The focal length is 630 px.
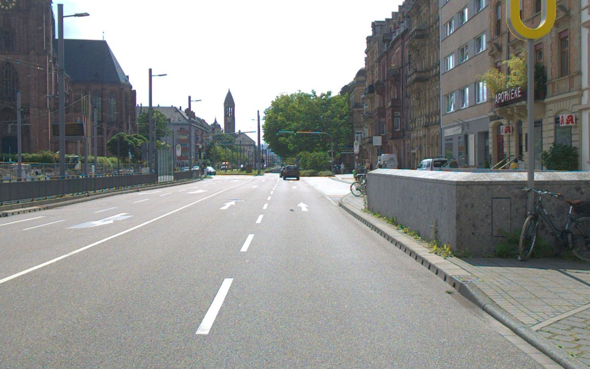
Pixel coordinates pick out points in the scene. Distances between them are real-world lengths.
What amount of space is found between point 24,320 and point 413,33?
196 ft

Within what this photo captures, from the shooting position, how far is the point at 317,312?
6851mm

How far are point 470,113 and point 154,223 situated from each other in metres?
35.3

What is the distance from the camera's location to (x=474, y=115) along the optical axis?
46468mm

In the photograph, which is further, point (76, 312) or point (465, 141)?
point (465, 141)

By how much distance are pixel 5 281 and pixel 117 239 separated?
195 inches

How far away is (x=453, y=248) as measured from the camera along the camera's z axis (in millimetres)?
10789

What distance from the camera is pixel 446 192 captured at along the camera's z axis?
1135 cm

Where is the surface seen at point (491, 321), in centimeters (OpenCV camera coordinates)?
(203, 135, 658)

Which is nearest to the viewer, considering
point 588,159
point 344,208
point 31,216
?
point 31,216

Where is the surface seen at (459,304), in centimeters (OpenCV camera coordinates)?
(190, 132, 736)

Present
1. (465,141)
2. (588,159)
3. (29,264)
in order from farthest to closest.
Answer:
(465,141) > (588,159) > (29,264)

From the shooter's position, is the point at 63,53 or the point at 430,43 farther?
the point at 430,43

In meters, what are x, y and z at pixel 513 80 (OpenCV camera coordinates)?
(12.16, -5.50, 35.18)

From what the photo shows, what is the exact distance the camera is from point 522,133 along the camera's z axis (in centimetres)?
3719

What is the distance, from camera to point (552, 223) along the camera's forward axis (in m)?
9.43

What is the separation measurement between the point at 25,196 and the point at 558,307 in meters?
22.9

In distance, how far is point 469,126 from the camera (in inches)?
1884

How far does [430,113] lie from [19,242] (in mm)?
51350

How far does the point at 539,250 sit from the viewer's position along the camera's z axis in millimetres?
10440

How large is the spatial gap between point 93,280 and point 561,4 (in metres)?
8.00

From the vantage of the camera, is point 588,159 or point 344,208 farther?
point 588,159

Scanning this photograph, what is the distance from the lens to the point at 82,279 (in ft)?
28.2
